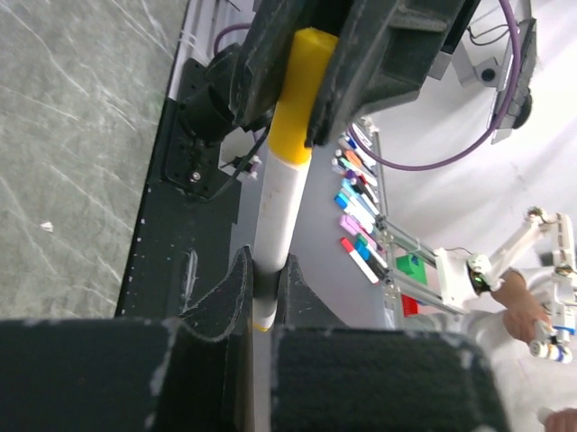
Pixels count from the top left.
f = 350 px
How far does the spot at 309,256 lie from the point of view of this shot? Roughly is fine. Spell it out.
fifty-six centimetres

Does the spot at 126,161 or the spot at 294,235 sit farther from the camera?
the spot at 294,235

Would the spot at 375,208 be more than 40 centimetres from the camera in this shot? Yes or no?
yes

